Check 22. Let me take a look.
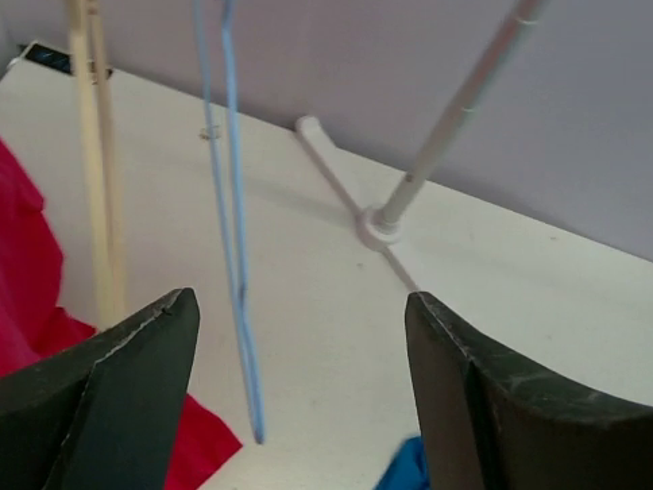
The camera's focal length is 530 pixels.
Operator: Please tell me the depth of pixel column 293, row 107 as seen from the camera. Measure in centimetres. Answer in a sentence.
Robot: Pixel column 293, row 107 lies at roughly 72.1 cm from the camera.
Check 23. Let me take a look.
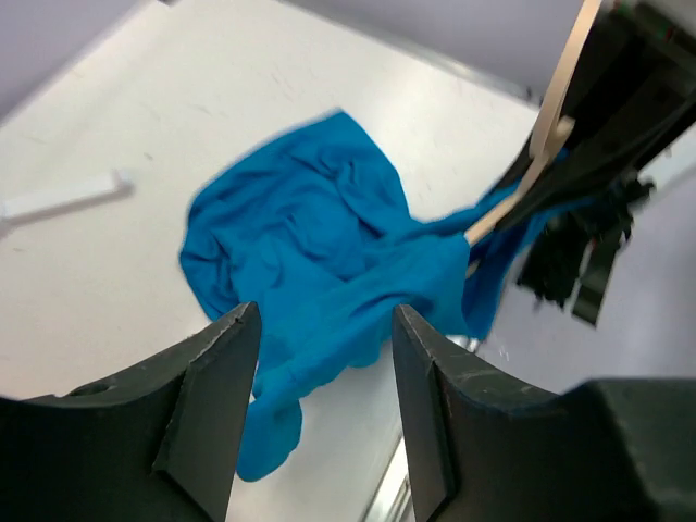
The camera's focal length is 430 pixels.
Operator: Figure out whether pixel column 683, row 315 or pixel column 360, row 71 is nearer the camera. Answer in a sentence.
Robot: Between pixel column 360, row 71 and pixel column 683, row 315, the one closer to the camera is pixel column 683, row 315.
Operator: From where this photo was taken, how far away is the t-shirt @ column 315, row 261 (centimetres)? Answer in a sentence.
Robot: The camera depth at the t-shirt @ column 315, row 261 is 54.3 cm.
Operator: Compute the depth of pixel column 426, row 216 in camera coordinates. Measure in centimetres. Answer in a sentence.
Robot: The estimated depth of pixel column 426, row 216 from the camera is 58.7 cm.
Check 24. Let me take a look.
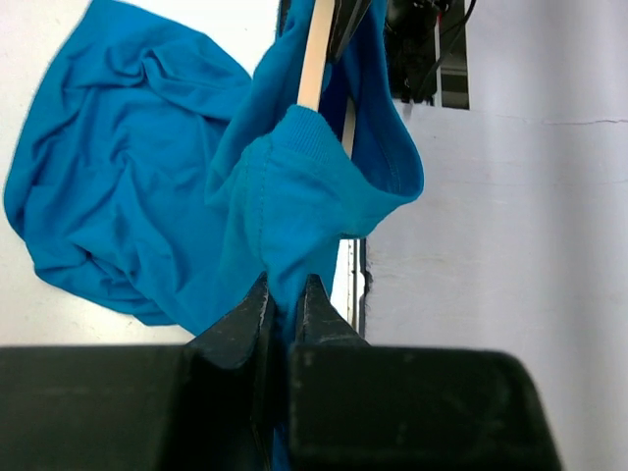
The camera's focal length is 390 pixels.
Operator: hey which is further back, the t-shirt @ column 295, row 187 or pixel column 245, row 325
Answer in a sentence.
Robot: Between the t-shirt @ column 295, row 187 and pixel column 245, row 325, the object deeper in the scene is the t-shirt @ column 295, row 187.
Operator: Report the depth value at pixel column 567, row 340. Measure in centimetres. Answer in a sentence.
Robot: The estimated depth of pixel column 567, row 340 from the camera is 42.8 cm.
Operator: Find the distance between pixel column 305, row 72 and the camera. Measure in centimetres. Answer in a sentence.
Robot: Pixel column 305, row 72 has a depth from the camera of 13.2 cm.
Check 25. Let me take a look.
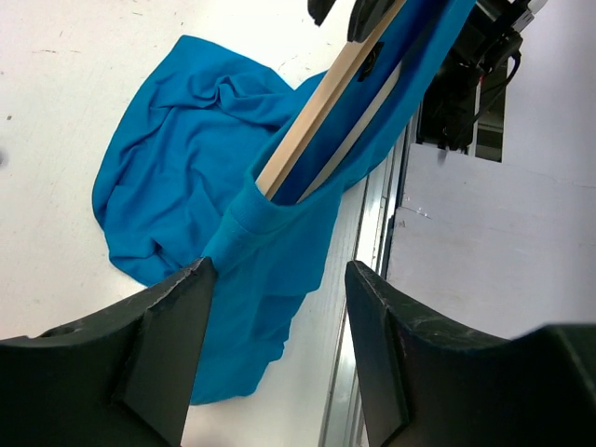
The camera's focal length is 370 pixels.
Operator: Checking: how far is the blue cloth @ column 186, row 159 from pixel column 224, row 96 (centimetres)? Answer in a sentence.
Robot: The segment joining the blue cloth @ column 186, row 159 and pixel column 224, row 96 has a length of 10.1 cm.
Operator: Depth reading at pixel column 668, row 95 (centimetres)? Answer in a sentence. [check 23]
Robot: Pixel column 668, row 95 has a depth from the camera of 19.6 cm.
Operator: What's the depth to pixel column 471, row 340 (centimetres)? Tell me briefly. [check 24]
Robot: The depth of pixel column 471, row 340 is 41.7 cm.
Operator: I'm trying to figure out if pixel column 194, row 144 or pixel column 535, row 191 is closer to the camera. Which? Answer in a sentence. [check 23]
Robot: Of pixel column 194, row 144 and pixel column 535, row 191, the lower depth value goes to pixel column 535, row 191.
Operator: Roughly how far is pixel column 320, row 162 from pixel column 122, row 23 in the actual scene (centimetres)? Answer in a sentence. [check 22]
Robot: Going straight from pixel column 320, row 162 to pixel column 122, row 23 covers 30.5 cm.
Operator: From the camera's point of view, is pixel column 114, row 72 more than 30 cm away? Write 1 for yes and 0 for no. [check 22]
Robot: 1
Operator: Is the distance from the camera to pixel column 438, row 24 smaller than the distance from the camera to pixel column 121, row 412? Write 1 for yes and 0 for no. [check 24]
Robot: 0
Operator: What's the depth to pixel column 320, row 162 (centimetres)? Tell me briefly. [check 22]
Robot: Pixel column 320, row 162 sits 71.4 cm from the camera.
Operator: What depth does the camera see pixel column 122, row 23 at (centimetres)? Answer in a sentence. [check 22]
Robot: From where the picture was taken, pixel column 122, row 23 is about 65.4 cm away.
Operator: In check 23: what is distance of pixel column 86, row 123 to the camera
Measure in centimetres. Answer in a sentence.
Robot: The distance between the lens and pixel column 86, row 123 is 61.2 cm.
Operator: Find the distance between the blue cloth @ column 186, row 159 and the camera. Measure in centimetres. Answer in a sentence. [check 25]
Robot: Along the camera's viewing axis, the blue cloth @ column 186, row 159 is 45.6 cm out.
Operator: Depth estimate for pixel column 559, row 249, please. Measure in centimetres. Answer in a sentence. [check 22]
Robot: Pixel column 559, row 249 appears at a camera distance of 76.2 cm.
